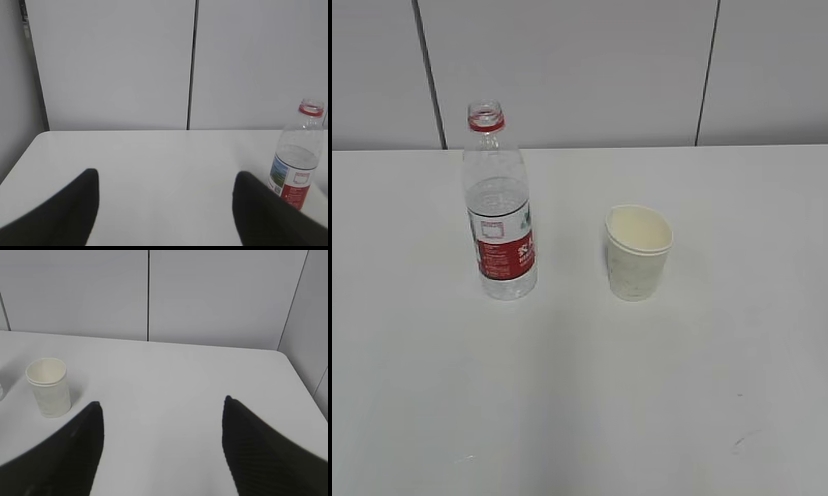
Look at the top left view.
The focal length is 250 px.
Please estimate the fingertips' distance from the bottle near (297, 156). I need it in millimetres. 327
